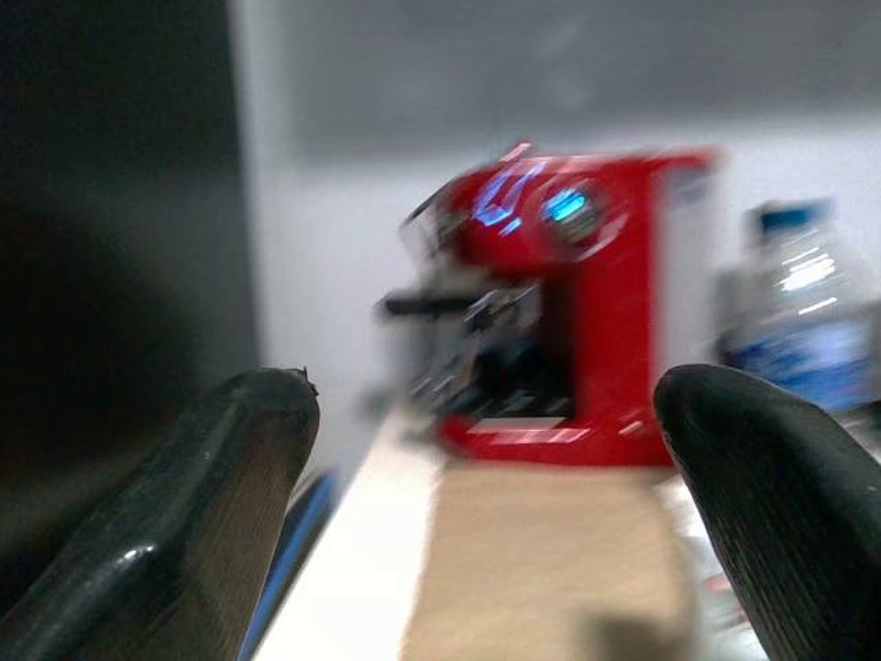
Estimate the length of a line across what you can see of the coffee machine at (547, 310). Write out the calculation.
Physical span ≈ 26.7 cm
Opposite edges: (543, 462), (552, 155)
Span in pixels = sqrt((552 - 543)^2 + (462 - 155)^2) = 307 px
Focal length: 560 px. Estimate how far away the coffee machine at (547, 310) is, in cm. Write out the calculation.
Distance from the camera = focal length * physical span / span in pixels = 560 * 26.7 / 307 = 48.7 cm
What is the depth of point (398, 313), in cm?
58.2
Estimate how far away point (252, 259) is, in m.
0.664
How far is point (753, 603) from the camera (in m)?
0.075
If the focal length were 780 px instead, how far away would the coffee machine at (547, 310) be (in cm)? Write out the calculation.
Distance from the camera = focal length * physical span / span in pixels = 780 * 26.7 / 307 = 67.8 cm
